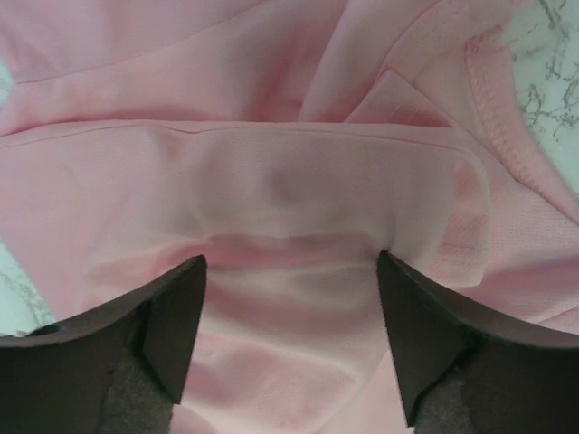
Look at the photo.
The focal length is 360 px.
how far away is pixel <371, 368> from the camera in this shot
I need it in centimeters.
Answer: 16.3
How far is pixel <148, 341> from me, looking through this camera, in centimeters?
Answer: 9.0
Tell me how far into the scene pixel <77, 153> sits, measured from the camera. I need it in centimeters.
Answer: 16.3
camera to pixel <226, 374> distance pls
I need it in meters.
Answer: 0.179
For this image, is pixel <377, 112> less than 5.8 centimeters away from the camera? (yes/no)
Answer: no
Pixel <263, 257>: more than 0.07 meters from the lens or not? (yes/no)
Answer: yes
